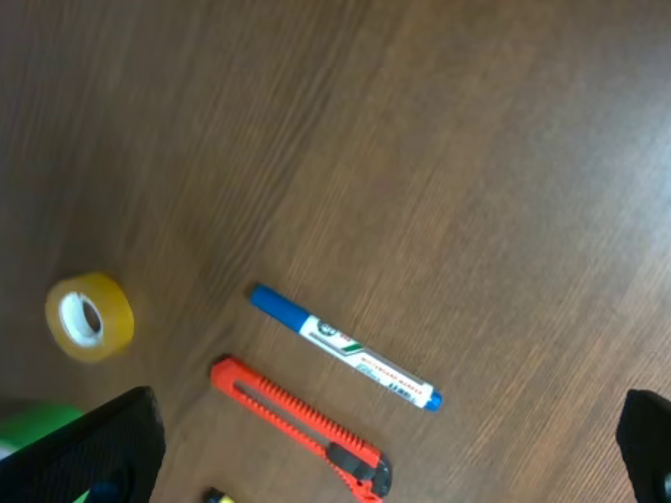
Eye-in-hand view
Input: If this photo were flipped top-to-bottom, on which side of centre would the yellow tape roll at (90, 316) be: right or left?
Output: left
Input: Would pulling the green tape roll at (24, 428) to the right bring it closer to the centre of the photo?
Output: yes
